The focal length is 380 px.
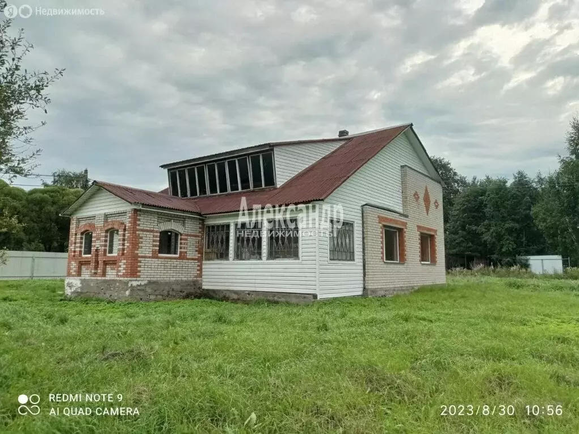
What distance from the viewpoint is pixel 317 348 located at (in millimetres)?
5683

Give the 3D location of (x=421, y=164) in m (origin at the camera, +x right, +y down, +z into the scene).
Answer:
(6.38, -2.55, 18.52)

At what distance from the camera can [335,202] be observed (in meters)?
12.3

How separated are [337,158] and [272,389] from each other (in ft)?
40.1

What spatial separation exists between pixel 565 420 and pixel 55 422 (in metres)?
4.69

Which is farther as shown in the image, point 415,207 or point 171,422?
point 415,207

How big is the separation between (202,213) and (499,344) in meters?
10.9

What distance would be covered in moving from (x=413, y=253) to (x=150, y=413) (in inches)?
564

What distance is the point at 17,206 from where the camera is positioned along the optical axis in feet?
90.8

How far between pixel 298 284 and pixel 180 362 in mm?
6944

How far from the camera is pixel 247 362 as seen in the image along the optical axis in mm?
4993

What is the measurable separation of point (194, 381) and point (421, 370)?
2.77 meters

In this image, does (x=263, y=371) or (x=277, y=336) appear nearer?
(x=263, y=371)

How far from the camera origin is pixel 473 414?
12.0 feet

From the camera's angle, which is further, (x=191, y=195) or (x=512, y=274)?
(x=512, y=274)

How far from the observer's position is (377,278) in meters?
13.8

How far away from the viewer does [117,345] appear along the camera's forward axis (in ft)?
19.2

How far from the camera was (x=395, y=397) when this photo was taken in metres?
4.01

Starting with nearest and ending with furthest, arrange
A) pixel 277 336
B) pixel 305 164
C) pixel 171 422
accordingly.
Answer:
pixel 171 422, pixel 277 336, pixel 305 164

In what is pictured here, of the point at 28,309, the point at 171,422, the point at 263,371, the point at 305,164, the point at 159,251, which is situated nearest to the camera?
the point at 171,422

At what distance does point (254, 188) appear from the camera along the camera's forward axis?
15346mm

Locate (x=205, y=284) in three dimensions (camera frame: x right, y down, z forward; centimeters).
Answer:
(-314, 251, 1428)

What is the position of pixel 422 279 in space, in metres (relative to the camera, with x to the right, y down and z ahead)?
(5.78, 2.75, 16.73)
